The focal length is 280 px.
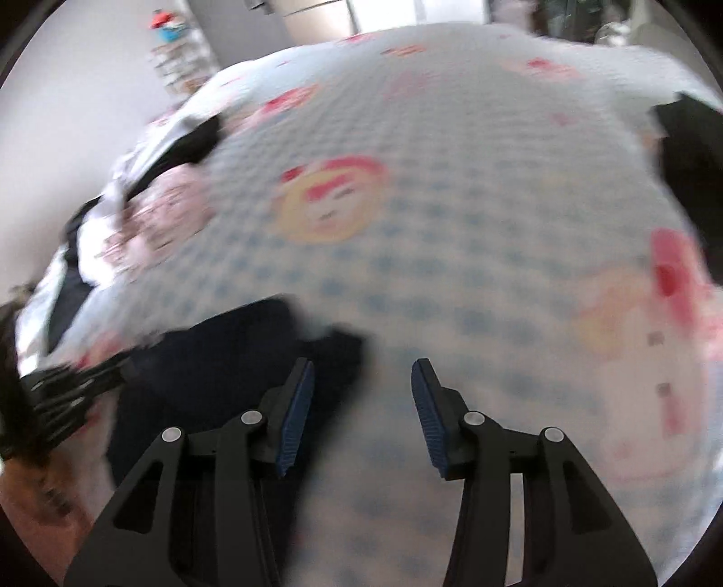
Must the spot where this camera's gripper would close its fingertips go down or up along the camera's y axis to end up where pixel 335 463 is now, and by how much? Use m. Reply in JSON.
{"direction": "down", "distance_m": 0.046}

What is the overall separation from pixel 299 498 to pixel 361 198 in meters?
0.205

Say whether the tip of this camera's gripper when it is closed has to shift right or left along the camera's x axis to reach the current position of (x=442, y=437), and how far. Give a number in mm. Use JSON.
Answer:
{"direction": "right", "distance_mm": 22}

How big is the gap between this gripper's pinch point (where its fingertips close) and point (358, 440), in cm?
3.5

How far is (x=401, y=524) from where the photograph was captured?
0.093 metres

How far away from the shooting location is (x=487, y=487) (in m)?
0.047

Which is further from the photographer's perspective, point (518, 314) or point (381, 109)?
point (381, 109)

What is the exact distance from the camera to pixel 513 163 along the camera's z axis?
0.194 meters

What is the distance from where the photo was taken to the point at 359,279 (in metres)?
0.168

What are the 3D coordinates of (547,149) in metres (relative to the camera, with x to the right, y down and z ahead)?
(0.182, -0.139, 0.196)

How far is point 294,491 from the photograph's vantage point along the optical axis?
0.110 metres

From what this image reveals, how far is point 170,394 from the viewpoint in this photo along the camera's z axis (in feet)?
0.439

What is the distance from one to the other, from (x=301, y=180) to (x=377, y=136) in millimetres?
95

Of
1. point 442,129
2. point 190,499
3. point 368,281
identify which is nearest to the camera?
point 190,499

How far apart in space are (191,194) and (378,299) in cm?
29.9

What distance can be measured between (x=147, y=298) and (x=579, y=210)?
1.251 ft

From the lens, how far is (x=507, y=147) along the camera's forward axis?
0.207m

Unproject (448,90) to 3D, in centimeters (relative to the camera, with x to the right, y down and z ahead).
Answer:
(12.6, -28.9, 30.2)

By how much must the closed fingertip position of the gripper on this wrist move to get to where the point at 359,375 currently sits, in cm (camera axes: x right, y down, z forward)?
(-0.1, 0.5, 0.8)

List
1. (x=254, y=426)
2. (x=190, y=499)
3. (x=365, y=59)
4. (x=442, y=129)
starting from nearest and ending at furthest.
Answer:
(x=190, y=499), (x=254, y=426), (x=442, y=129), (x=365, y=59)

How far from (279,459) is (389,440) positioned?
0.071 m

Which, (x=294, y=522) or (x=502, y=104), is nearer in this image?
(x=294, y=522)

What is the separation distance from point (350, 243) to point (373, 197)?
0.157 ft

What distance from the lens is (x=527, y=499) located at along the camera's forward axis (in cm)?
5.1

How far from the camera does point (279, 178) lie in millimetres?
260

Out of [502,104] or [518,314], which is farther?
[502,104]

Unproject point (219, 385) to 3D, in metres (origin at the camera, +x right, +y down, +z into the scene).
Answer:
(-0.082, 0.054, 0.141)
